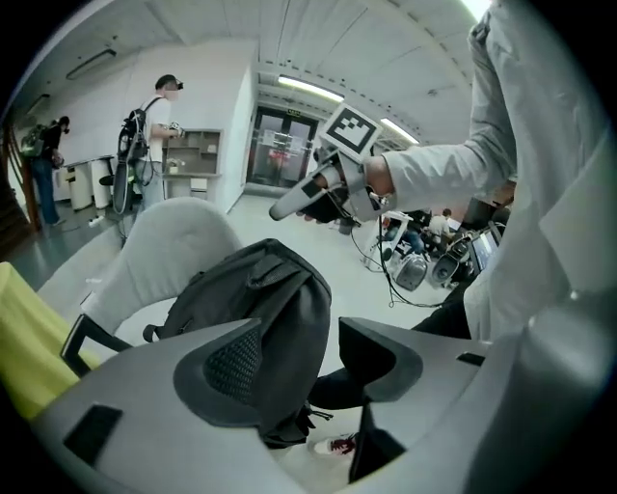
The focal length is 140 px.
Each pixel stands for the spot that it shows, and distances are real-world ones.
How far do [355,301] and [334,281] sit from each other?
0.306 m

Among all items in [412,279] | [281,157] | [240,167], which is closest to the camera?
[412,279]

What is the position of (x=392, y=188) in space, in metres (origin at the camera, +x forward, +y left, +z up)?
(0.200, -0.136, 0.092)

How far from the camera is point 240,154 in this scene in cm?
254.6

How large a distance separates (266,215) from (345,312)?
2.244 meters

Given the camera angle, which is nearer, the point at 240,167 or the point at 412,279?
the point at 412,279

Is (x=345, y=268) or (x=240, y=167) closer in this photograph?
(x=345, y=268)

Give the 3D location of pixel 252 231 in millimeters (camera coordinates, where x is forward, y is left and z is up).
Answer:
(2041, 790, 239)

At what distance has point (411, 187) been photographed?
190 mm

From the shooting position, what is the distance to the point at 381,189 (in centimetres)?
20.2

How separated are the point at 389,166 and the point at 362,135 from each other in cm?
6.4

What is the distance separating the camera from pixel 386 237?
191.8 cm

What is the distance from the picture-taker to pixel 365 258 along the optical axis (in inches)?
71.40

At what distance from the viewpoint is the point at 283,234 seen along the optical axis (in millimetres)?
2150

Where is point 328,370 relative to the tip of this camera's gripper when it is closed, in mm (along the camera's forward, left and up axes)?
(635, -129, -712)

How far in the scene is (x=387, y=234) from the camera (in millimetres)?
1918

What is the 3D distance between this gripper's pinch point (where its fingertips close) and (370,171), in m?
0.203

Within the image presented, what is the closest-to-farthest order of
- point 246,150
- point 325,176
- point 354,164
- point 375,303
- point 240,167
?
point 354,164
point 325,176
point 375,303
point 240,167
point 246,150

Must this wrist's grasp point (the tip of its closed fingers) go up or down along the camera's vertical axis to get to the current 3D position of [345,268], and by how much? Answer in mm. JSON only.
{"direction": "down", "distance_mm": 207}

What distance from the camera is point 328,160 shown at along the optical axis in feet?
0.612

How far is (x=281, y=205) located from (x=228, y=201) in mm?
2473

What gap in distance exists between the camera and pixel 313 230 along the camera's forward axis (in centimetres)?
261.9

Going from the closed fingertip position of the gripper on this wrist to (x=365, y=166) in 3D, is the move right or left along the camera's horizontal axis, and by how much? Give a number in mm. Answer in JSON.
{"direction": "right", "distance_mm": 74}

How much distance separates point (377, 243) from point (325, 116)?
405.6 centimetres

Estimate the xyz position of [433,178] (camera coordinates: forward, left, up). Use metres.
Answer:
(0.172, -0.198, 0.107)

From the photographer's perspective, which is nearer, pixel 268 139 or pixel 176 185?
pixel 176 185

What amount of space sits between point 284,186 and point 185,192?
10.797 ft
